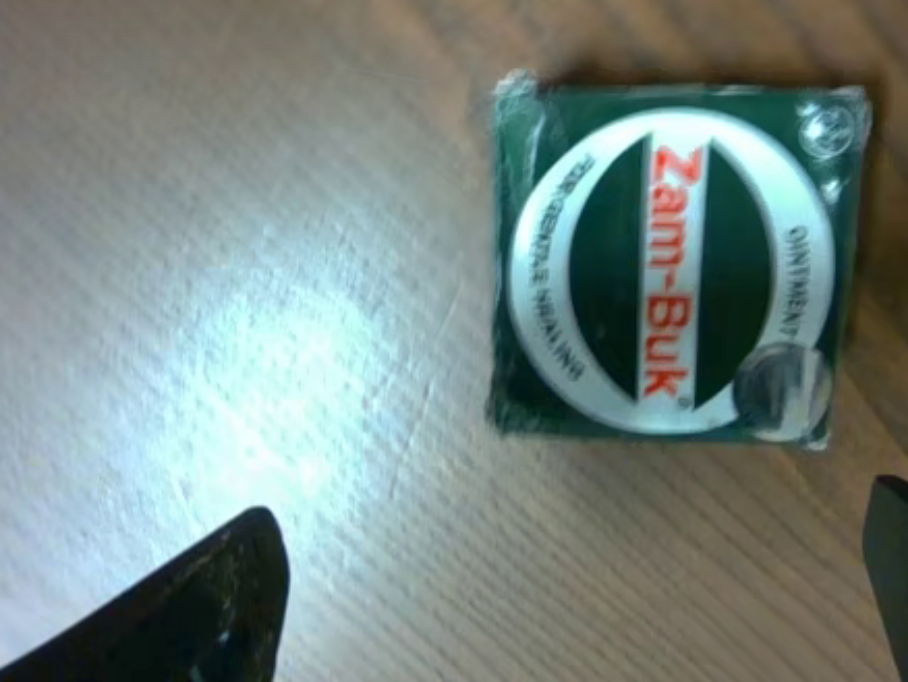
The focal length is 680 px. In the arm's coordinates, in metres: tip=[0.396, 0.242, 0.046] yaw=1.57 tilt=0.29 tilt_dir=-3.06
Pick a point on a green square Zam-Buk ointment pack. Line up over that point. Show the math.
Green square Zam-Buk ointment pack: pixel (676, 258)
Going straight down, the gripper lands at: (561, 450)
Error right in the image: about 0.021 m
Error up in the image: about 0.039 m
Image right, in the arm's axes = (cos(yaw), sin(yaw)) = (cos(1.57), sin(1.57)) = (0.001, 1.000)
Image up, in the arm's axes = (-sin(yaw), cos(yaw)) = (-1.000, 0.001)
Move = error right * image right + error up * image up = 0.021 * (0.001, 1.000) + 0.039 * (-1.000, 0.001) = (-0.039, 0.021) m
Target = tip + move = (0.396, 0.242) + (-0.039, 0.021) = (0.357, 0.263) m
Length of the move = sqrt((-0.039)^2 + 0.021^2) = 0.044 m
Lined up before moving (within 0.02 m)? 0.044 >= 0.02, so no
